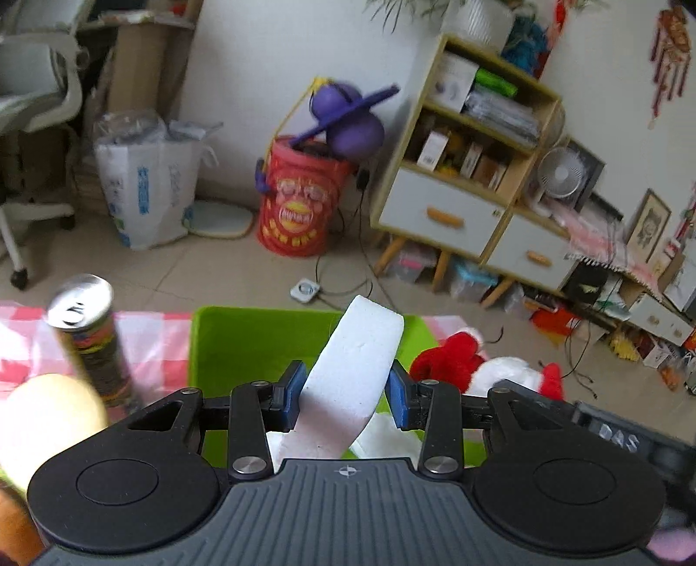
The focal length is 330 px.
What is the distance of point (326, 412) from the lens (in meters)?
0.120

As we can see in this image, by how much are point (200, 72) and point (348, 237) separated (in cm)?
86.2

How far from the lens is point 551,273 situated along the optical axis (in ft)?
3.354

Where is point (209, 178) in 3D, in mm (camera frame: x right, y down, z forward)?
(-532, -449, 1130)

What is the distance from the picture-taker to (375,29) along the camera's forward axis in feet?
2.581

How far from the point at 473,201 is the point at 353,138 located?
1.290 feet

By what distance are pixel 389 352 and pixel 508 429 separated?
0.075 m

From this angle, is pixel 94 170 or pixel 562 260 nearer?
pixel 94 170

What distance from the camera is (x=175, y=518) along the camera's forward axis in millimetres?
42

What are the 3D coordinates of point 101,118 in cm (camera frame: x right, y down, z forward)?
(-72.6, -52.0, 64.9)

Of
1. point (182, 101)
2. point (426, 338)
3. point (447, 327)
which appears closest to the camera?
point (426, 338)

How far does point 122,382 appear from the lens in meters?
0.204

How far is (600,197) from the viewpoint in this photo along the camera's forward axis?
107.0 cm

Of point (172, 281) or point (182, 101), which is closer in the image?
point (172, 281)

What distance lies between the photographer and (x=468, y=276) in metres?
1.091

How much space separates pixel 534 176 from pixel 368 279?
724 millimetres

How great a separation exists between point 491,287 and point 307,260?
0.697 meters

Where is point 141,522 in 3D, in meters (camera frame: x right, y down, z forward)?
(-0.036, 0.040, 0.038)

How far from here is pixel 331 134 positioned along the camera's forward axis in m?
0.842

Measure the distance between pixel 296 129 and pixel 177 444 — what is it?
108.6 centimetres

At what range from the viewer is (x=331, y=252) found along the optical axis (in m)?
1.151

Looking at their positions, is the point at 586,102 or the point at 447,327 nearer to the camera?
the point at 447,327

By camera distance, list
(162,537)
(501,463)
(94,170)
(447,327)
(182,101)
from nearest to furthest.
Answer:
1. (162,537)
2. (501,463)
3. (447,327)
4. (94,170)
5. (182,101)
